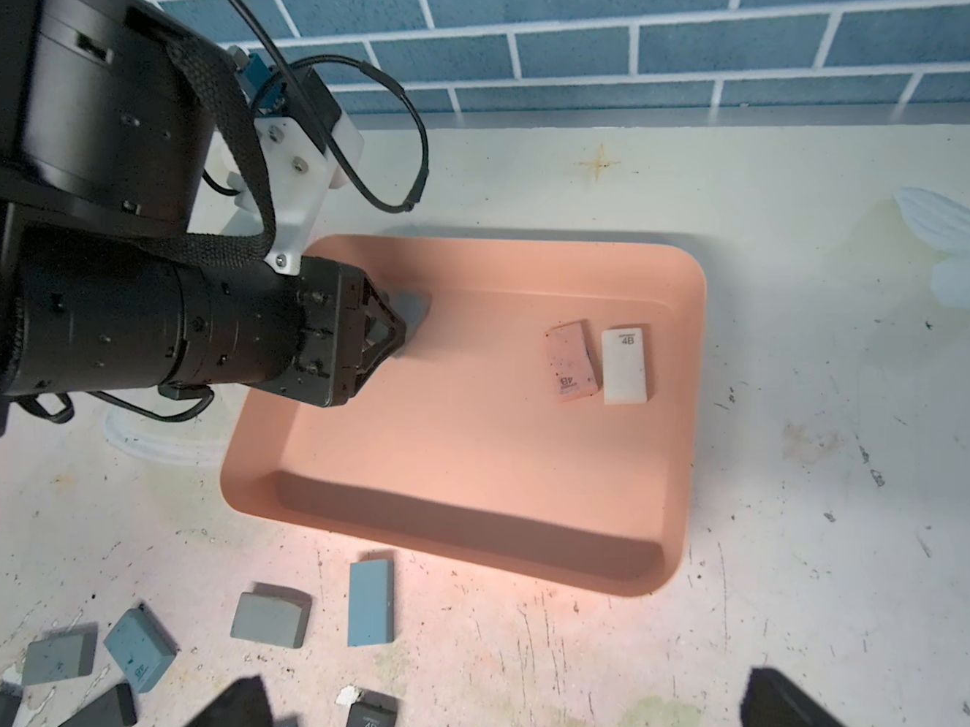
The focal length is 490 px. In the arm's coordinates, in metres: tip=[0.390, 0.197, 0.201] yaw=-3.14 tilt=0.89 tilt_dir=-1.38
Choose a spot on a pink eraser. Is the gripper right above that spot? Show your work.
Pink eraser: pixel (569, 361)
Going straight down, the gripper lands at: (575, 659)
Offset right in the image ≈ 0.006 m
Offset up in the image ≈ 0.163 m
Image right, in the arm's axes = (cos(yaw), sin(yaw)) = (cos(-3.14), sin(-3.14)) = (-1.000, -0.002)
Image up, in the arm's axes = (-sin(yaw), cos(yaw)) = (0.002, -1.000)
Move = offset right × image right + offset up × image up = 0.006 × (-1.000, -0.002) + 0.163 × (0.002, -1.000) = (-0.006, -0.163) m
New position = tip + move = (0.390, 0.197) + (-0.006, -0.163) = (0.384, 0.034) m
Distance to move = √((-0.006)² + (-0.163)²) = 0.163 m
Lined up (within 0.02 m)? 0.163 ≥ 0.02, so no
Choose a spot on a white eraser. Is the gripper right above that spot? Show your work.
White eraser: pixel (624, 363)
Going straight down, the gripper lands at: (575, 659)
Offset right in the image ≈ 0.040 m
Offset up in the image ≈ 0.157 m
Image right, in the arm's axes = (cos(yaw), sin(yaw)) = (cos(-3.14), sin(-3.14)) = (-1.000, -0.002)
Image up, in the arm's axes = (-sin(yaw), cos(yaw)) = (0.002, -1.000)
Move = offset right × image right + offset up × image up = 0.040 × (-1.000, -0.002) + 0.157 × (0.002, -1.000) = (-0.040, -0.157) m
New position = tip + move = (0.390, 0.197) + (-0.040, -0.157) = (0.350, 0.040) m
Distance to move = √((-0.040)² + (-0.157)²) = 0.162 m
Lined up (within 0.02 m)? 0.162 ≥ 0.02, so no
